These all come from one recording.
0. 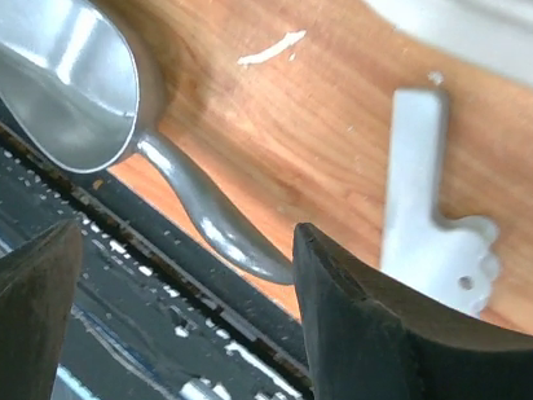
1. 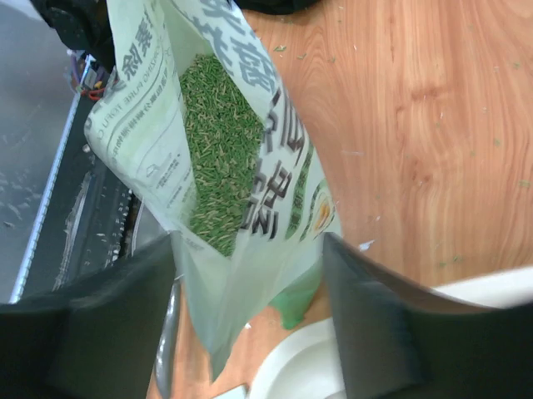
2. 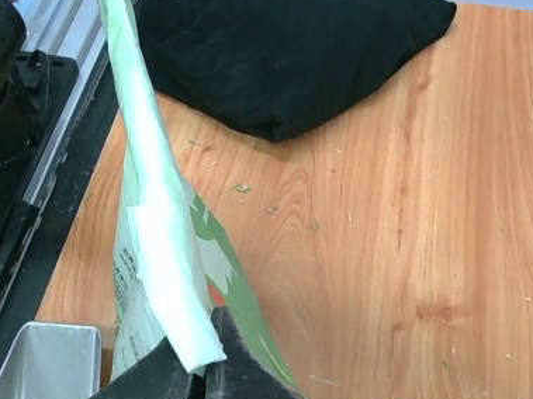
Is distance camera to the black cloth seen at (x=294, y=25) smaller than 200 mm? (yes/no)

no

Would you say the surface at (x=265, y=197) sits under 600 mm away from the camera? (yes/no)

yes

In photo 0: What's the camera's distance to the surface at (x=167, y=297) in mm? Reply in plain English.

Its depth is about 300 mm.

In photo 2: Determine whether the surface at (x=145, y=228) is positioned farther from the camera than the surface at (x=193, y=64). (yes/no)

no

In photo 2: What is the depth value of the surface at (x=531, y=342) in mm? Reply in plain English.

383 mm or so.

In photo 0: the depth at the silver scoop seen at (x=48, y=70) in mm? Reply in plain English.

Close to 254 mm.

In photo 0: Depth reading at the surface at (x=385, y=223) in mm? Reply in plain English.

That's 234 mm.

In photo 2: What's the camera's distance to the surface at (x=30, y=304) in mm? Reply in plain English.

I'd say 403 mm.

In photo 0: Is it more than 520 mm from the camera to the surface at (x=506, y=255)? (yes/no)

no

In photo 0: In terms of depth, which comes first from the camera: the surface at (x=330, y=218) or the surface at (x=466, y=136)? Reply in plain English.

The surface at (x=466, y=136) sits closer.

